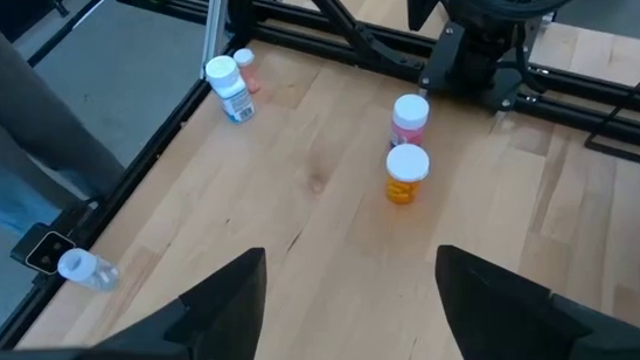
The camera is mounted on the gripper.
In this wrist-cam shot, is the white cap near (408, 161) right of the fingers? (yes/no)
yes
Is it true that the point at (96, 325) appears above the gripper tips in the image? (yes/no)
No.
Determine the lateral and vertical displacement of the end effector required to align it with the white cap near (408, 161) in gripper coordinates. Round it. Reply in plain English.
The alignment correction needed for the white cap near (408, 161) in the tool frame is 8 centimeters to the right and 5 centimeters down.
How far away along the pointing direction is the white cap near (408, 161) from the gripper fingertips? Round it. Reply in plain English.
The axial distance from the jaws to the white cap near (408, 161) is 30 centimeters.
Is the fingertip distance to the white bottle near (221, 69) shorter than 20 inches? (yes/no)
yes
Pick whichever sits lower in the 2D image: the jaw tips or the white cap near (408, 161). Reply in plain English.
In the 2D image, the jaw tips appear lower than the white cap near (408, 161).
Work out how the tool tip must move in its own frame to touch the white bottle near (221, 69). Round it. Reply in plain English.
In the gripper frame, the offset from the fingertips to the white bottle near (221, 69) is 14 centimeters to the left, 4 centimeters up and 40 centimeters forward.
